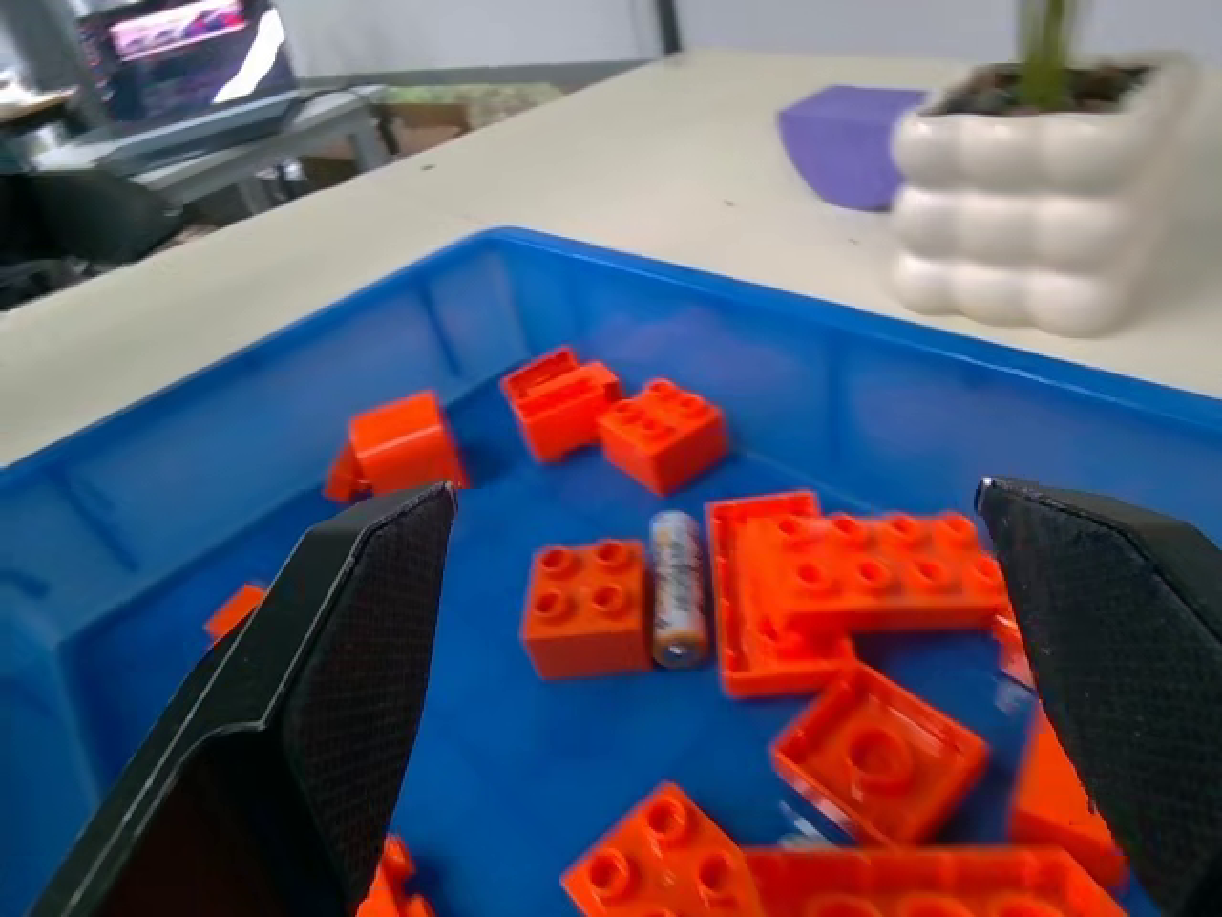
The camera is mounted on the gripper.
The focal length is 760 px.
Q: How far into the scene is the battery, counting from the camera (cm)? Roughly is fine.
A: approx. 20 centimeters
Q: 3 centimeters of clearance, enough for the battery?
A: yes
